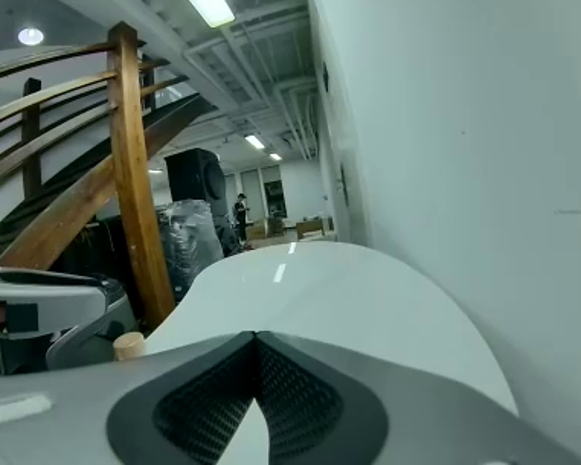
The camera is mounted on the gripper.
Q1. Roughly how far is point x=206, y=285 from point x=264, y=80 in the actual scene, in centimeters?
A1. 253.2 cm

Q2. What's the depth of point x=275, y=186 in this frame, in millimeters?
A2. 4014 mm

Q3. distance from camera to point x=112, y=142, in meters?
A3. 1.026 m

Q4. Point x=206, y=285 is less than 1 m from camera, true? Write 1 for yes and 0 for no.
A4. 1

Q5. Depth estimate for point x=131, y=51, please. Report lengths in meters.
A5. 1.001 m

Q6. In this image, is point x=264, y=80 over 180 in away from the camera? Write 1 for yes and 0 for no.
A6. 0

